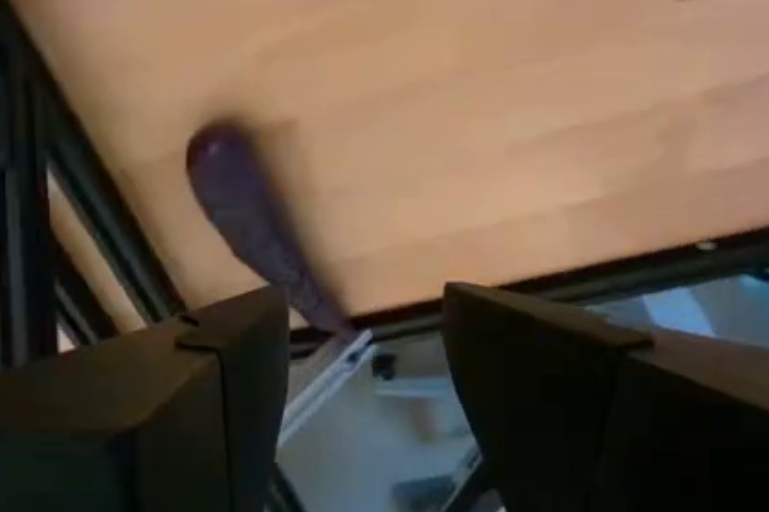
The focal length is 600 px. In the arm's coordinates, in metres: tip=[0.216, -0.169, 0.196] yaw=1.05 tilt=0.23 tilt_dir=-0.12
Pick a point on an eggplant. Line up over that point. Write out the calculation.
Eggplant: pixel (246, 215)
Going straight down, the gripper lands at: (287, 22)
Error right in the image ≈ -0.025 m
Error up in the image ≈ -0.097 m
Image right, in the arm's axes = (cos(yaw), sin(yaw)) = (cos(1.05), sin(1.05)) = (0.498, 0.867)
Image up, in the arm's axes = (-sin(yaw), cos(yaw)) = (-0.867, 0.498)
Move = error right · image right + error up · image up = -0.025 · (0.498, 0.867) + (-0.097) · (-0.867, 0.498) = (0.072, -0.070) m
Goal = tip + move = (0.216, -0.169) + (0.072, -0.070) = (0.288, -0.239) m
Distance to move = √(0.072² + (-0.070)²) = 0.100 m
Lined up to begin with (within 0.02 m)? 0.100 ≥ 0.02, so no
